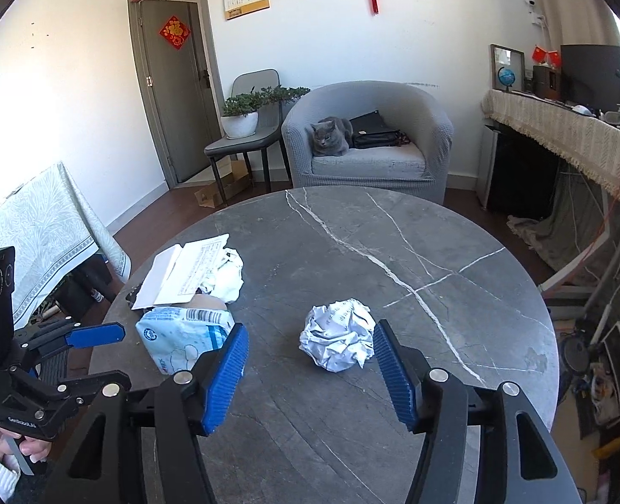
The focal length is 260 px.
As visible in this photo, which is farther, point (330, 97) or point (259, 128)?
point (259, 128)

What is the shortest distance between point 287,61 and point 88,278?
1566mm

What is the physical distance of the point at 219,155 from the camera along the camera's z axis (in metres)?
1.32

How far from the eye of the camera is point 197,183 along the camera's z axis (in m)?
2.17

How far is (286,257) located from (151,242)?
152.5cm

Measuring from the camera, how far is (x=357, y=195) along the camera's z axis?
387mm

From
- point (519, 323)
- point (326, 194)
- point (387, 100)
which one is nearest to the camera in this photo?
point (519, 323)

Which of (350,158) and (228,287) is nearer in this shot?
(228,287)

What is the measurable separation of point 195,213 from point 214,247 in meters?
1.63

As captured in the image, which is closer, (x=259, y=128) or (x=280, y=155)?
(x=259, y=128)

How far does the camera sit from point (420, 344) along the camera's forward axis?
17.9 cm

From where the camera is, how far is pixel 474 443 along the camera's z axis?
0.353 feet

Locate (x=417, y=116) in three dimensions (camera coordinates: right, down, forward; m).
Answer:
(0.489, -0.623, 1.005)

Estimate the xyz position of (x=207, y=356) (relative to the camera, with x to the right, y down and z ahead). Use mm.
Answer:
(-39, 39, 87)

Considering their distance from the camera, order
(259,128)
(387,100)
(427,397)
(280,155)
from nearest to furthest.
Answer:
(427,397) < (387,100) < (259,128) < (280,155)

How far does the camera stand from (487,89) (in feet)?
3.44

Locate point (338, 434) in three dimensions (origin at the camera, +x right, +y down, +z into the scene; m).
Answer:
(0.018, 0.115, 0.135)

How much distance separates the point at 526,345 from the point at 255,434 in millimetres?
223

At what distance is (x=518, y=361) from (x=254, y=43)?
6.230 ft

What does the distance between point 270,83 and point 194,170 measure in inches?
57.60

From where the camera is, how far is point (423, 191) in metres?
1.00

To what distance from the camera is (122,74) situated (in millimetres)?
1377

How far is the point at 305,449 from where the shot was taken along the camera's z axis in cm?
12.9
